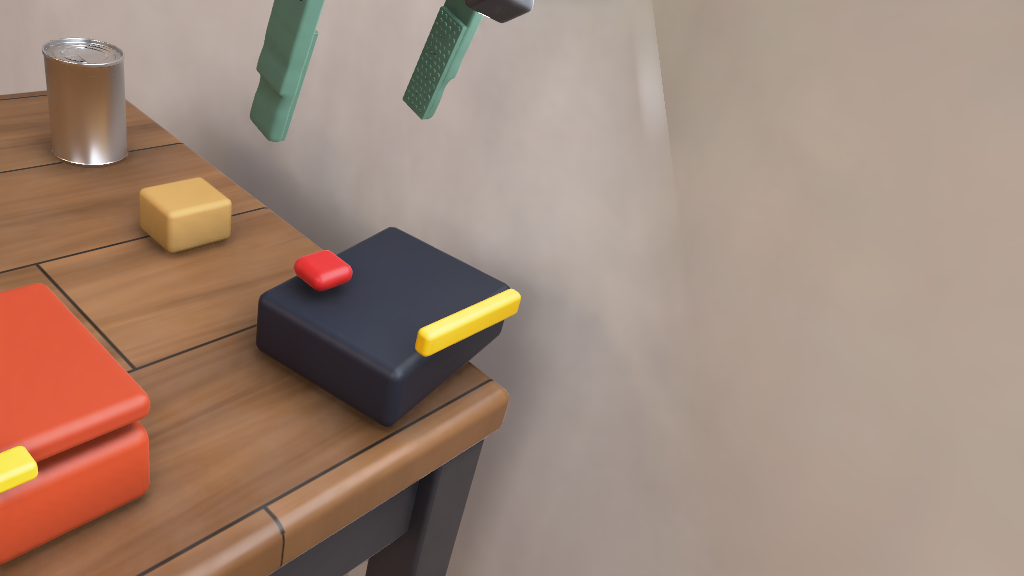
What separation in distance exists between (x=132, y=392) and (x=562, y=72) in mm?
396

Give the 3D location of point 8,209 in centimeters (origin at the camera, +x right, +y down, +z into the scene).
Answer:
(-39.4, -6.2, 61.5)

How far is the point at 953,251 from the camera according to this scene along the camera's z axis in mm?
477

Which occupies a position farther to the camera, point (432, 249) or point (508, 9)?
point (432, 249)

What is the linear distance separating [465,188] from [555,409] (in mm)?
223

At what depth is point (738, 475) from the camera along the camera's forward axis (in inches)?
24.63

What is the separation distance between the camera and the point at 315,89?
83.2 centimetres

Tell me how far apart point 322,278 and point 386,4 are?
335 millimetres

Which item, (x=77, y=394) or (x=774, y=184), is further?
(x=774, y=184)

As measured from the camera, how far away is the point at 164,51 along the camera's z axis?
1009mm

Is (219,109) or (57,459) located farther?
(219,109)

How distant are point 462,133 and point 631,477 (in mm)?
344

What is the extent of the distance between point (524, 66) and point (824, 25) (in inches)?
9.57

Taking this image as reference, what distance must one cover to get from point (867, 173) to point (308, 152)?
1.940ft

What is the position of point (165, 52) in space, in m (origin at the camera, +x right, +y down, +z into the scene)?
(-0.445, -0.302, 1.008)

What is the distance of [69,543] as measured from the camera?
1.294ft

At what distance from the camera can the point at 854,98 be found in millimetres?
489

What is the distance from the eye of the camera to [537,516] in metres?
0.80

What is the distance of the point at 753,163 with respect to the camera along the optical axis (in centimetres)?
54.3

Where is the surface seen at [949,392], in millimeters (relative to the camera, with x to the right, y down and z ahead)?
(280, 67, 503)

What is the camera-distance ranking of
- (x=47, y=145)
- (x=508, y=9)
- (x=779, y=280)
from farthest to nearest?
(x=47, y=145) → (x=779, y=280) → (x=508, y=9)

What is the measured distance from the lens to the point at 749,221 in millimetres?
557

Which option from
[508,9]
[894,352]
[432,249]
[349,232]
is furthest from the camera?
[349,232]
